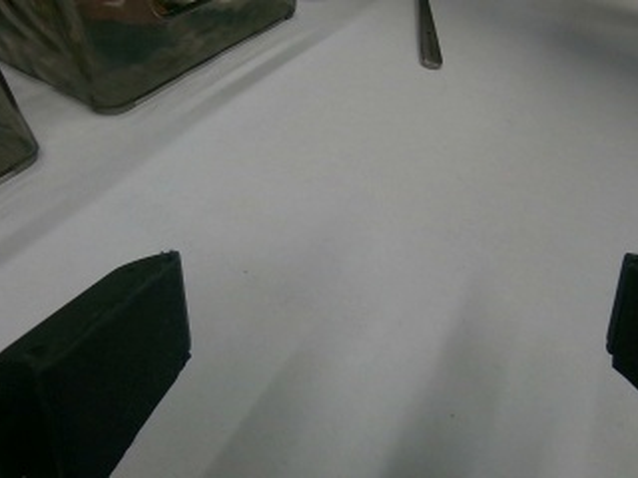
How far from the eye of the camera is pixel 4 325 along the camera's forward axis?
5.29 inches

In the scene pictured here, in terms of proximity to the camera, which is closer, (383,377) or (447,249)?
(383,377)

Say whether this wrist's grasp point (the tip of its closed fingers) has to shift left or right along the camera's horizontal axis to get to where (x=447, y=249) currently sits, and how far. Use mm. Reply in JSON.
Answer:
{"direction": "right", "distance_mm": 30}

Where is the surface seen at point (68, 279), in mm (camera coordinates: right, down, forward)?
(-80, 13, 146)

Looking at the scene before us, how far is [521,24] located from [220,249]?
28.9 centimetres

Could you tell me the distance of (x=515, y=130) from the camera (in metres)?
0.22

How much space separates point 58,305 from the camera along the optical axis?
139mm

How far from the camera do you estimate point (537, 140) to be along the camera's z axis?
21.6 centimetres

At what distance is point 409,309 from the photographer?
0.15 meters

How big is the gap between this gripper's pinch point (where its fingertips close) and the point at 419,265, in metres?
0.05

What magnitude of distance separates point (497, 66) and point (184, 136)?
7.65 inches

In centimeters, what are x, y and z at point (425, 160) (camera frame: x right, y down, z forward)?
(5.0, -3.7, 19.7)

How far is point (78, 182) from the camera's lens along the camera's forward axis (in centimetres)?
17.3

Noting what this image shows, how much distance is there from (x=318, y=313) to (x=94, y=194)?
0.10 meters

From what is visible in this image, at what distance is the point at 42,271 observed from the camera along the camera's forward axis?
0.15 meters

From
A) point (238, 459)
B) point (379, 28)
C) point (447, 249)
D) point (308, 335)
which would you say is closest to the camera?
point (238, 459)

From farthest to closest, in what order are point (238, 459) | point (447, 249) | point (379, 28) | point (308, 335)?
1. point (379, 28)
2. point (447, 249)
3. point (308, 335)
4. point (238, 459)

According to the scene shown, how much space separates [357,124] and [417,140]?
3.0 centimetres

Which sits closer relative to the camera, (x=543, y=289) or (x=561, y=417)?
(x=561, y=417)

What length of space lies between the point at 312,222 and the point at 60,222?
89mm

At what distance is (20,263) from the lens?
14.8cm

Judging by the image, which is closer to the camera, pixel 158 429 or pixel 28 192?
pixel 158 429

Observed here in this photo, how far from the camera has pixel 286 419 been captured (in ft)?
0.40

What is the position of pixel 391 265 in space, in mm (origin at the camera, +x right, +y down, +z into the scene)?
(27, 10, 158)

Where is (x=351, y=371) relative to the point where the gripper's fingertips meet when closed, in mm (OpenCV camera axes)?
(-10, 34, 20)

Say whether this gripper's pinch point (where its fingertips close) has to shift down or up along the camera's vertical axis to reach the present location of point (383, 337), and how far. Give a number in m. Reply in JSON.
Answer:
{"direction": "down", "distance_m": 0.026}

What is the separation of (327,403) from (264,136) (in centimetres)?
12.3
